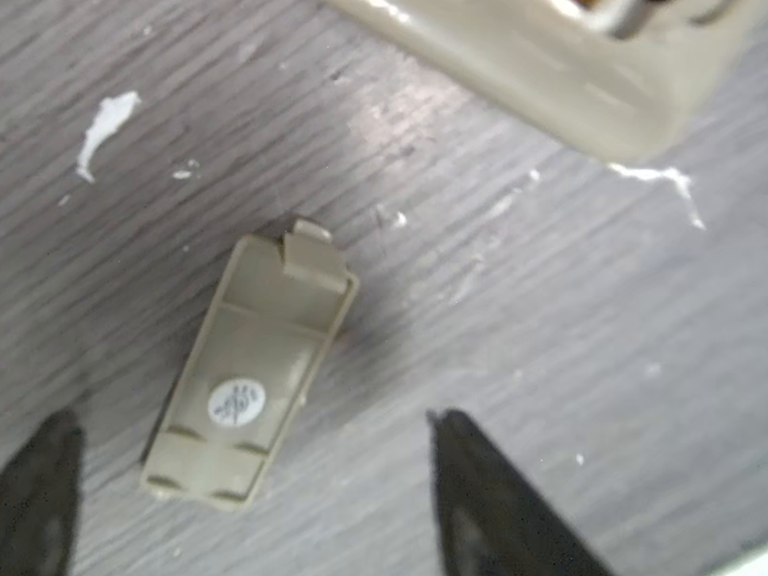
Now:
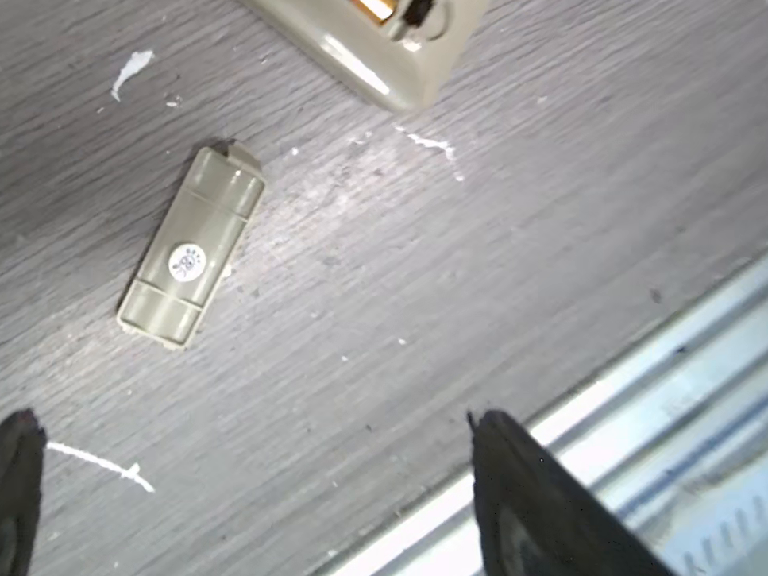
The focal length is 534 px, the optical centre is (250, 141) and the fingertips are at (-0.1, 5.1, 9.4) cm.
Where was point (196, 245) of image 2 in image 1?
[247, 378]
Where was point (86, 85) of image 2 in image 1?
[33, 165]
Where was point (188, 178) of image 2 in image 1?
[224, 285]
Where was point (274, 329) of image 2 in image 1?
[382, 461]
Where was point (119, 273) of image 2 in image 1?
[139, 418]
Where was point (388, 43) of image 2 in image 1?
[603, 43]
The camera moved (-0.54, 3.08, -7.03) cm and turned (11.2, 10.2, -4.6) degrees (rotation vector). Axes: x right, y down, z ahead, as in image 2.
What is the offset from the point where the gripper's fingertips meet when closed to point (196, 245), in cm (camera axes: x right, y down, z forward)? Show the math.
Same point in image 1: (247, 378)
Lens distortion: small
With the camera's turn undone = (247, 378) rotated by (-11.2, -10.2, 4.6) degrees = (118, 519)
Parallax in y = 519 - 245 = 274 px
Pixels from centre = 519 - 141 = 378 px
Depth = (focal length * move down - pixels from centre * move ahead) / parallax = (534 * 3.08 - 378 * (-7.03)) / 274 = (1644.72 - (-2657.34)) / 274 = 4302.06 / 274 = 15.7 cm
Right of the camera: about -1.6 cm
Down from the camera: about 2.8 cm
From the fingertips = (right, down, depth) - fingertips = (-1.6, 2.8, 15.7) - (-0.1, 5.1, 9.4) = (-1.5, -2.3, 6.3) cm
Would closing now pinch that exact spot? no
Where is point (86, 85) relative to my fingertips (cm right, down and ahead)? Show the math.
Same point in image 1: (33, 165)
Lens distortion: small
With the camera's turn undone = (33, 165) rotated by (-11.2, -10.2, 4.6) degrees = (-102, 256)
Parallax in x = -102 - 86 = -188 px
Pixels from centre = -102 - 250 = -352 px
Depth = (focal length * move right - pixels from centre * move ahead) / parallax = (534 * (-0.54) - (-352) * (-7.03)) / (-188) = (-288.36 - 2474.56) / (-188) = -2762.92 / (-188) = 14.7 cm
Right of the camera = (x - centre x) * depth / focal length = (86 - 250) * 14.7 / 534 = -4.5 cm
Down from the camera = (y - centre y) * depth / focal length = (85 - 141) * 14.7 / 534 = -1.5 cm
From the fingertips = (right, down, depth) - fingertips = (-4.5, -1.5, 14.7) - (-0.1, 5.1, 9.4) = (-4.4, -6.6, 5.3) cm
Would closing now pinch that exact spot? no
